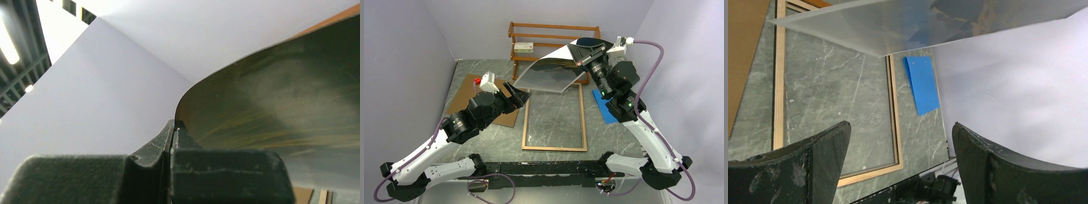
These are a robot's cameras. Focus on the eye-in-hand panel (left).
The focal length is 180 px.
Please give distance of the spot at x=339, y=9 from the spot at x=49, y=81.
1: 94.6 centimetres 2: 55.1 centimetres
1
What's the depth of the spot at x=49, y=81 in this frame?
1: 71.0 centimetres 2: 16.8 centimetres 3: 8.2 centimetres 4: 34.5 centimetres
1
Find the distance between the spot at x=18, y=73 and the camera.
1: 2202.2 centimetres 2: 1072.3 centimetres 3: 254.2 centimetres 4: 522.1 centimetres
3
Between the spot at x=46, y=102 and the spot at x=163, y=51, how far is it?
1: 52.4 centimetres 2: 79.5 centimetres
1
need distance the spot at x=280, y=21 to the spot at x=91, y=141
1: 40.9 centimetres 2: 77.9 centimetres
2
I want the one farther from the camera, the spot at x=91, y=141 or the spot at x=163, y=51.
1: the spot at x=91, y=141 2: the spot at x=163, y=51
2
